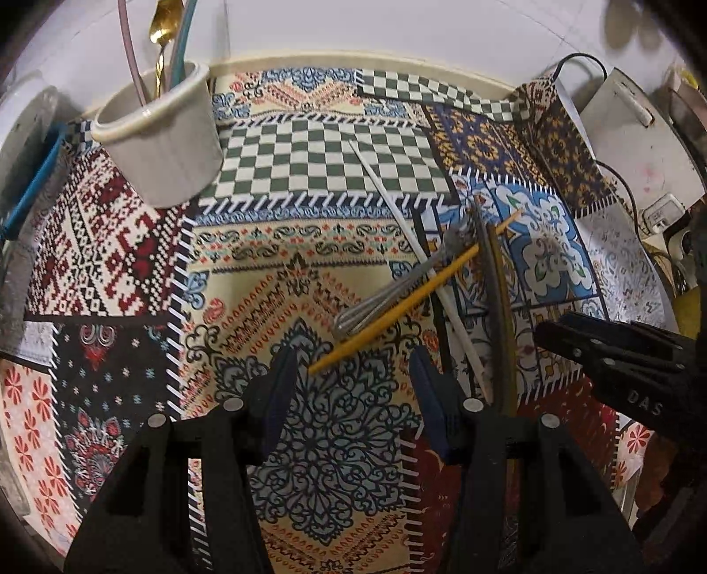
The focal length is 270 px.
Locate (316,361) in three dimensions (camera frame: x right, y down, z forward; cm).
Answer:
(-2.2, 4.5, 15.4)

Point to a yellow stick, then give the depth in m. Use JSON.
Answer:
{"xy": [420, 293], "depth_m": 0.168}

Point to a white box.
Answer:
(636,132)

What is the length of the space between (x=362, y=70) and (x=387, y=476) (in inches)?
15.30

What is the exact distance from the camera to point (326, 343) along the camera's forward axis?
0.520 ft

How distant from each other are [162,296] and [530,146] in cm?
44.6

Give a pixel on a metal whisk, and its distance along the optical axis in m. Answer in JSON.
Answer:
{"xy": [389, 287], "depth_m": 0.177}

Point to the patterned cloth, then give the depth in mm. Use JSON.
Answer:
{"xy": [309, 274], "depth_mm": 173}

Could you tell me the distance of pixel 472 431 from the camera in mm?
66

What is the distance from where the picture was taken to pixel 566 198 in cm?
25.6

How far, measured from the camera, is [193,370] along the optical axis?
0.14m

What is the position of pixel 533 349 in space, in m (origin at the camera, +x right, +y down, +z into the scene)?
(0.140, 0.051, 0.176)

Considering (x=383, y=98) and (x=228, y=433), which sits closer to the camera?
(x=228, y=433)

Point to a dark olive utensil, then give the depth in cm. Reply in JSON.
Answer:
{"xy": [496, 287], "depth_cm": 17.6}

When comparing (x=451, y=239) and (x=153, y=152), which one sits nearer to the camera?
(x=153, y=152)

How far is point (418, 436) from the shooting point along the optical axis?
0.474 ft

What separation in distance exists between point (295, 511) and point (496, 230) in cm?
25.4

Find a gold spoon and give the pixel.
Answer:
(161, 26)

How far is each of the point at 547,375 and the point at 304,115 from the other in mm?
320

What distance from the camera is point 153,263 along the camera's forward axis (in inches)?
6.23

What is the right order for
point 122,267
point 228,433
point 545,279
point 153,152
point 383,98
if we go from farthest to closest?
point 383,98, point 545,279, point 122,267, point 153,152, point 228,433

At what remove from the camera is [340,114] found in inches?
9.41

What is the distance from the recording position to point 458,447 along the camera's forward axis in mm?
64
